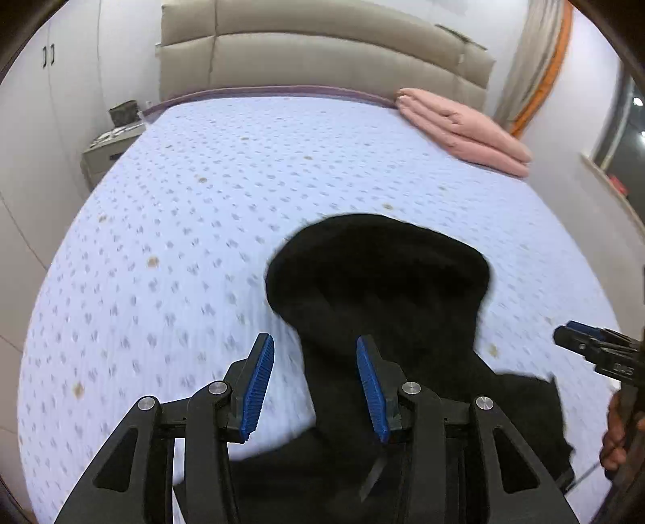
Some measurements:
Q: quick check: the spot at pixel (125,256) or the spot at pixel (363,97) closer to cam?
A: spot at pixel (125,256)
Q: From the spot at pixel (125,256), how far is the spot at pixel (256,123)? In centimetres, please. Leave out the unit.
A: 56.4
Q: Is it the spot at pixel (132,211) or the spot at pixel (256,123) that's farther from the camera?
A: spot at pixel (256,123)
